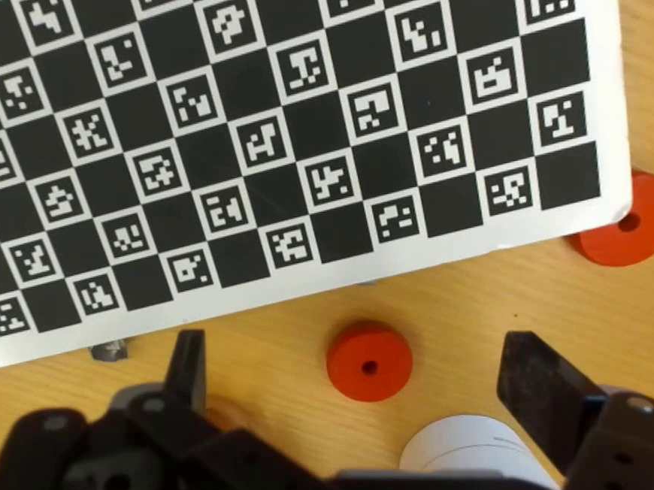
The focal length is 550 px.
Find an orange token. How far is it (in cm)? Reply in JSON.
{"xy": [370, 354], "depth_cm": 23.7}
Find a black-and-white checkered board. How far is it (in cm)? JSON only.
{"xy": [227, 156], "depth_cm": 20.0}
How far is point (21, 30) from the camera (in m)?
0.19
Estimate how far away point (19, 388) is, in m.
0.27
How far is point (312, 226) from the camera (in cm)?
20.6
